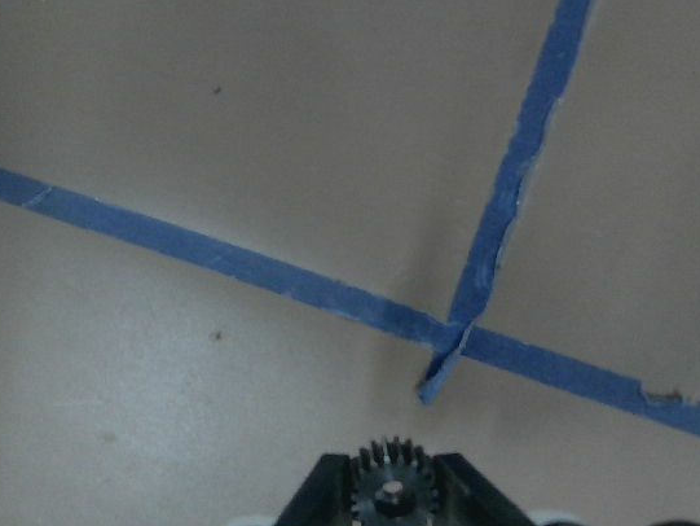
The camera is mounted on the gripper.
Camera distance of the small black toothed gear at (387,491)?
Approx. 5.7 in
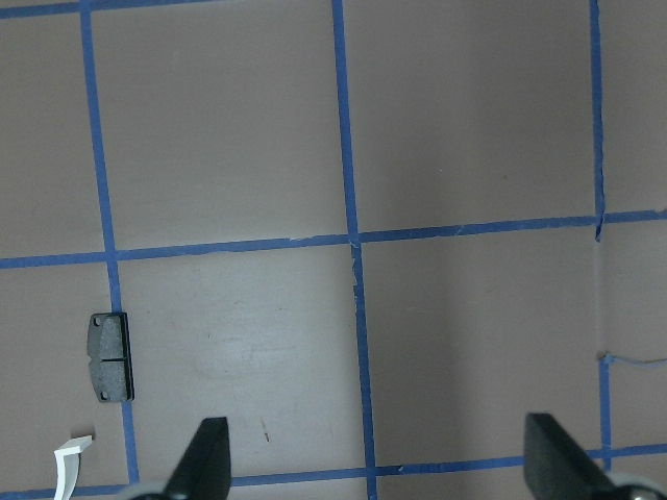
Camera distance of point (198,59)?
Approx. 18.2 in
